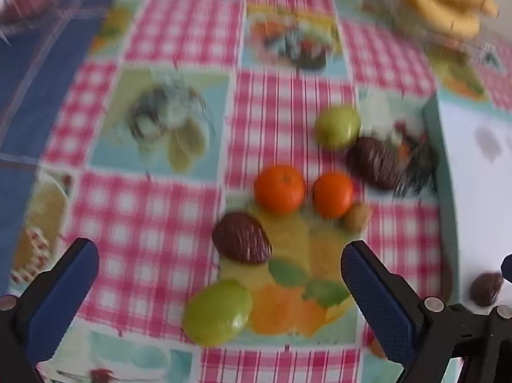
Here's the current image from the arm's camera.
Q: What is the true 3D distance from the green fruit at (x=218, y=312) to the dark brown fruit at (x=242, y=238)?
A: I get 52 millimeters.
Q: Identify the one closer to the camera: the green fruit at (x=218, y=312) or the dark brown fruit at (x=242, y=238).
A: I'd say the green fruit.
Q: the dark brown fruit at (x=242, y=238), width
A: 36 millimeters wide.
